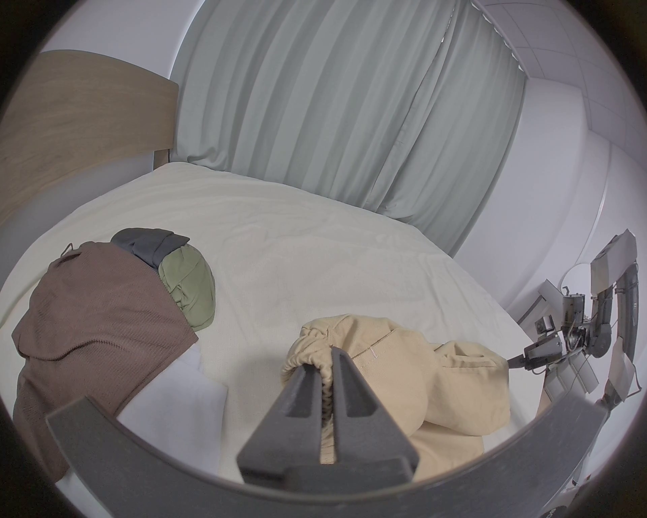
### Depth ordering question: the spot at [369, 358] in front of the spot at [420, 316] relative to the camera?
yes

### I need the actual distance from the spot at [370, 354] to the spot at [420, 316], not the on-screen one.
about 369 millimetres

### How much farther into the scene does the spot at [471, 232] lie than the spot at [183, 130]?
about 936 millimetres

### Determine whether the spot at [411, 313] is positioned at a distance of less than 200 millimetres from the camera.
no

